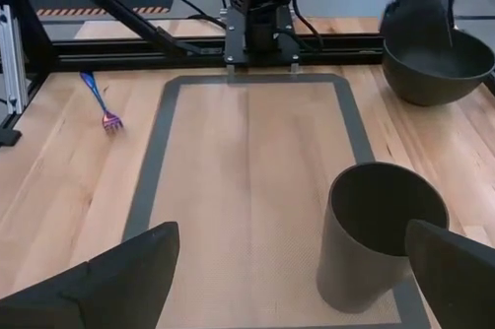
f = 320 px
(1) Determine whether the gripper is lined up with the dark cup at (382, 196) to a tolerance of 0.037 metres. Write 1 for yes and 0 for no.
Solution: 0
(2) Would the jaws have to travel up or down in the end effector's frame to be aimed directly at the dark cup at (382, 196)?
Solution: Down
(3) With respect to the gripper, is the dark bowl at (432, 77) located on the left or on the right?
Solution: Right
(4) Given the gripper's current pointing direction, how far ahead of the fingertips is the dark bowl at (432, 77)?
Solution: 33.0 centimetres
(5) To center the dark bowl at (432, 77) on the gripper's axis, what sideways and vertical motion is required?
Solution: Right by 20.2 centimetres, then up by 3.5 centimetres
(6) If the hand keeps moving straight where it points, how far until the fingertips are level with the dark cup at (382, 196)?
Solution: 13.0 centimetres
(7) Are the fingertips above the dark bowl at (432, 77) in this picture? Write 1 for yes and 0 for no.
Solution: 0
